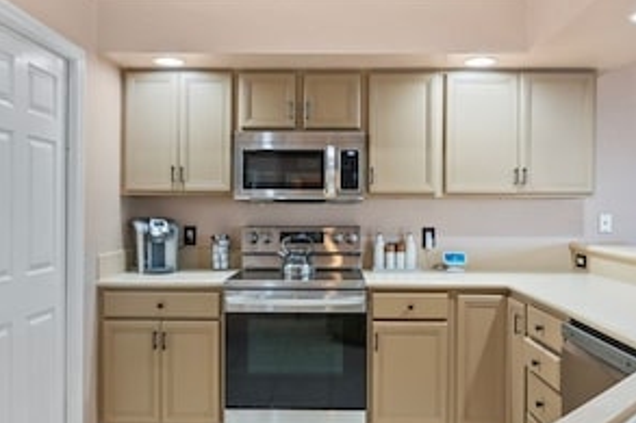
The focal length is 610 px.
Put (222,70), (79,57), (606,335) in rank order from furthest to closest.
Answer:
(222,70) → (79,57) → (606,335)

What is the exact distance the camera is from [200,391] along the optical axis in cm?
323

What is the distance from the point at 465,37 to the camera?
319 centimetres

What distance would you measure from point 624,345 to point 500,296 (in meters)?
1.24

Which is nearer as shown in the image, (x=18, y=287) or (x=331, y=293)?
(x=18, y=287)

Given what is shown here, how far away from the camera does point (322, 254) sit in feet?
12.3

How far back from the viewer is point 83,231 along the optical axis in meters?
3.02

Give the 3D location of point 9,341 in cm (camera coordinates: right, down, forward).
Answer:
(-124, 52, 246)

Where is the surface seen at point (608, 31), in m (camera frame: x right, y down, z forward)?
(1.35, -0.83, 2.79)

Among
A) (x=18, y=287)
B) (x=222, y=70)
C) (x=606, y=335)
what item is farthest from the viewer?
(x=222, y=70)

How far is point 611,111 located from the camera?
3.75 meters

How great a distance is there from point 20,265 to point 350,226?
191 centimetres

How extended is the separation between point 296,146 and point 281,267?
30.4 inches

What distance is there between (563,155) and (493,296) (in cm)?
98

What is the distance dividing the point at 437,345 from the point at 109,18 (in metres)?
2.47

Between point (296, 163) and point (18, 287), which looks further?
point (296, 163)

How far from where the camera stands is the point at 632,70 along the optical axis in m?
3.74

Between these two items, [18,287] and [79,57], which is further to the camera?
[79,57]

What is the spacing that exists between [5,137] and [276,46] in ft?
4.72

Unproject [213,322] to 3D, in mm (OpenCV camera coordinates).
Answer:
(-547, 585, 3220)

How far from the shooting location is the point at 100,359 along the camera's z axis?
3238 mm

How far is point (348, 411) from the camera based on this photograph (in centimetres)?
318

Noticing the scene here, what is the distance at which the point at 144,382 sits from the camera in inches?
128
